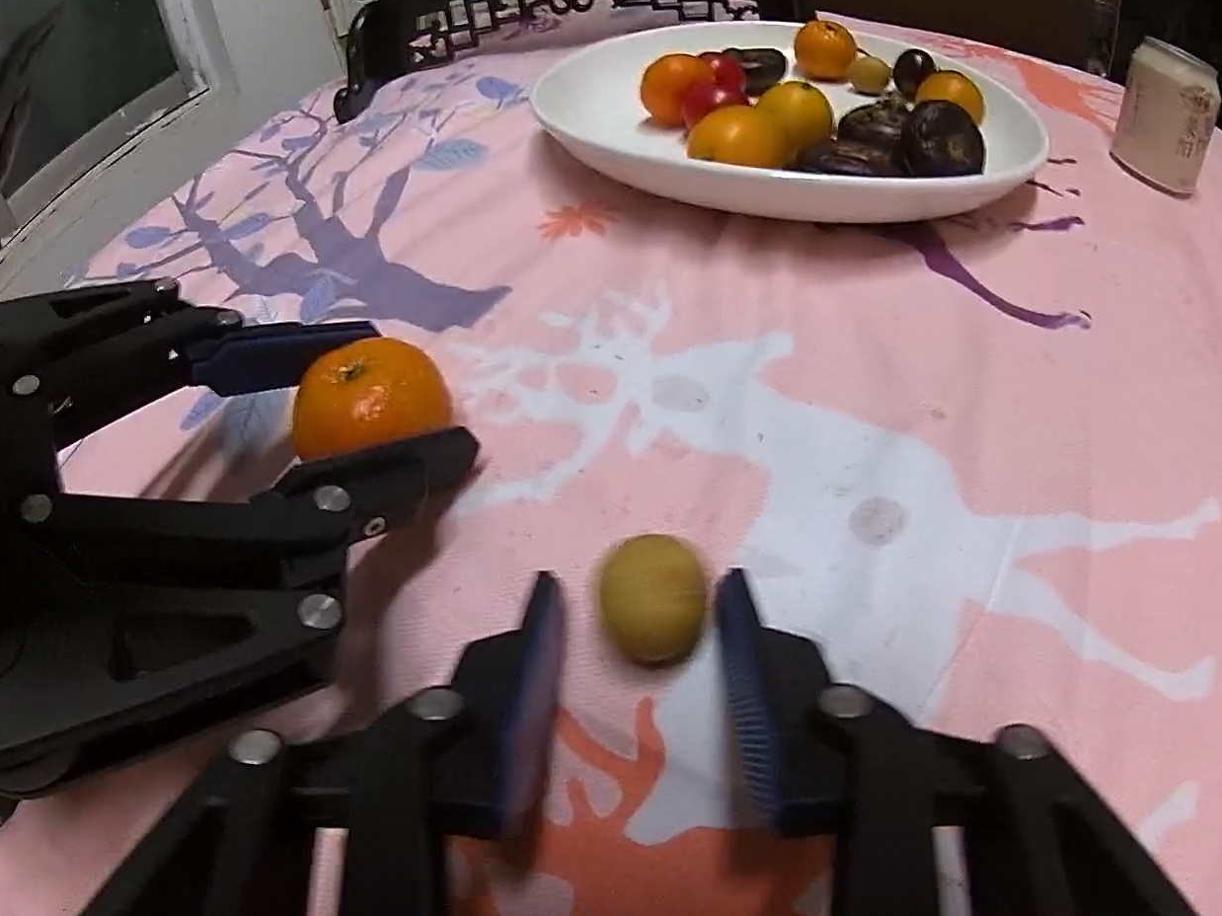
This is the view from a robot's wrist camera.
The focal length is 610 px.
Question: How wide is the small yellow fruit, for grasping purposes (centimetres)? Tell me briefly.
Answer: 2.2 cm

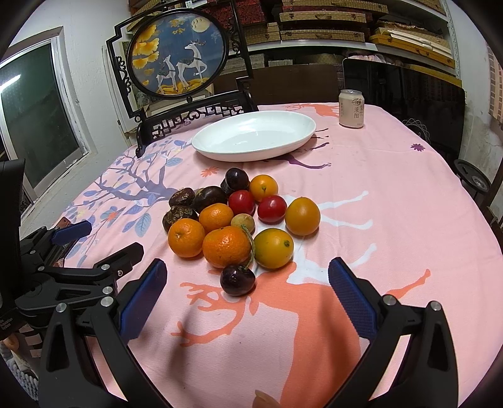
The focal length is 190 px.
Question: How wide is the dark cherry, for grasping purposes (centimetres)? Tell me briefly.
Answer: 2.8 cm

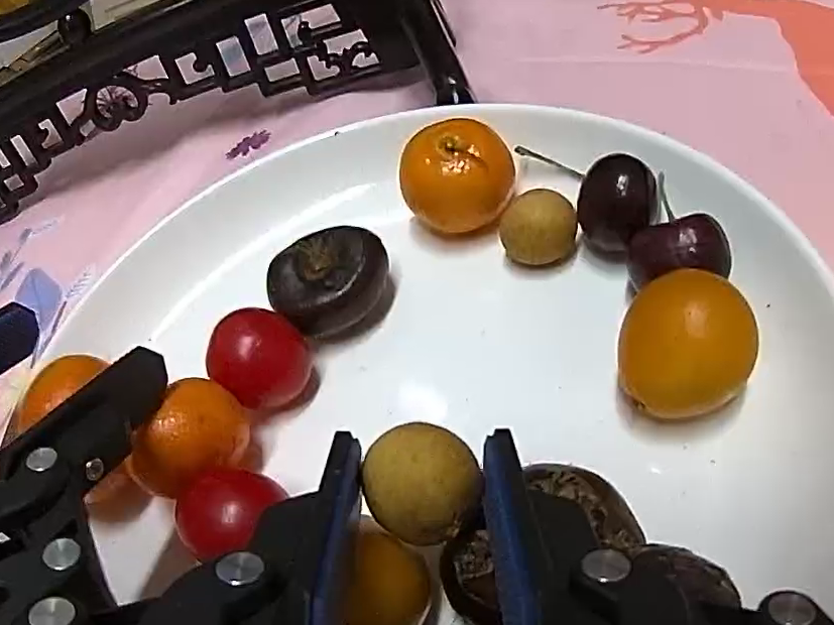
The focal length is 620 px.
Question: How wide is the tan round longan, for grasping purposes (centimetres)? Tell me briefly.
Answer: 2.3 cm

